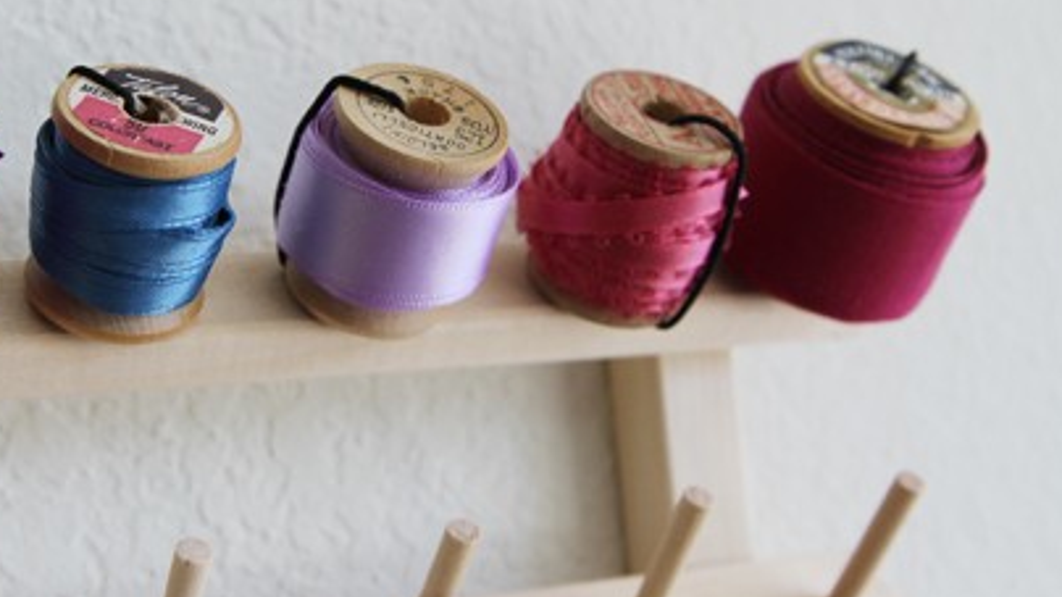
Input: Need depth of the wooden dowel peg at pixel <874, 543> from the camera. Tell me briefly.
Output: The depth is 0.346 m.
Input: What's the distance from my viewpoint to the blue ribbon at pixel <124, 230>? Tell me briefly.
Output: Depth: 0.278 m.
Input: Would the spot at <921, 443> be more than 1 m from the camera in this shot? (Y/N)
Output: N
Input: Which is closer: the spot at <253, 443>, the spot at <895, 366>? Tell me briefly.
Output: Looks like the spot at <253, 443>.
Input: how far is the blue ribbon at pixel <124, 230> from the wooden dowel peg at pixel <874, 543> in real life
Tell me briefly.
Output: Looks like 0.135 m.
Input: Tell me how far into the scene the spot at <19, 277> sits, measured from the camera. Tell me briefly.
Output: Estimated at 0.301 m.
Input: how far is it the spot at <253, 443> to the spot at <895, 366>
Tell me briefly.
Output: ~0.124 m
